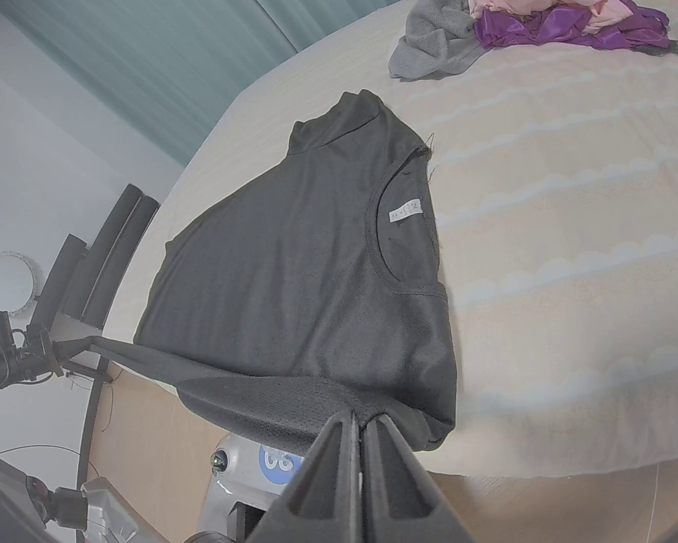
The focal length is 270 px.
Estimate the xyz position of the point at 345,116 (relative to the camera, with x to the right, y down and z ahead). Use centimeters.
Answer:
(0.8, -23.2, 36.9)

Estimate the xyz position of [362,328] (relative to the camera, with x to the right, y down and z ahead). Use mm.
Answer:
(19, 46, 208)

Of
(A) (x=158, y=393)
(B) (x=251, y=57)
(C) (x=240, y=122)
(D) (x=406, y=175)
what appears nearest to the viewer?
(D) (x=406, y=175)

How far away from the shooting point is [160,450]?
978 millimetres

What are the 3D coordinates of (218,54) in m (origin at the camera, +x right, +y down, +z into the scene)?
(-0.809, -1.426, 1.383)

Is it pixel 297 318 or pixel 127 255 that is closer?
pixel 297 318

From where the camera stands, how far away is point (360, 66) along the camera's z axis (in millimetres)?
517

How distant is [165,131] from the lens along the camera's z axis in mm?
2038

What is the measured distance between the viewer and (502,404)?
139 mm

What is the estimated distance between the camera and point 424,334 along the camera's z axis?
17.9 cm

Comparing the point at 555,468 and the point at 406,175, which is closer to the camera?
the point at 555,468

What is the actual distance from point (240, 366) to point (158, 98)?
2.504 m

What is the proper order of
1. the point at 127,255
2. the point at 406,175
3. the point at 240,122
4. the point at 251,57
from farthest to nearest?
1. the point at 127,255
2. the point at 251,57
3. the point at 240,122
4. the point at 406,175

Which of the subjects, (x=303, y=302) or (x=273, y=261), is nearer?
(x=303, y=302)

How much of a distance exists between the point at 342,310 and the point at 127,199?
101.56 inches

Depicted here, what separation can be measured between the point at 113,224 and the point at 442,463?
2.590 m

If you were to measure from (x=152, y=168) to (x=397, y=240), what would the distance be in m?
2.847

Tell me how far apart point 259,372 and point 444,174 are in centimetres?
27.0

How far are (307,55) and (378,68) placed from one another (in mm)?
710

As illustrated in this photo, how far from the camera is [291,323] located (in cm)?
25.6

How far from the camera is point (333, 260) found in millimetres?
262

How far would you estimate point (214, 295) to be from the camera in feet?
1.200

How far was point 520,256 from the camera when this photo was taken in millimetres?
172
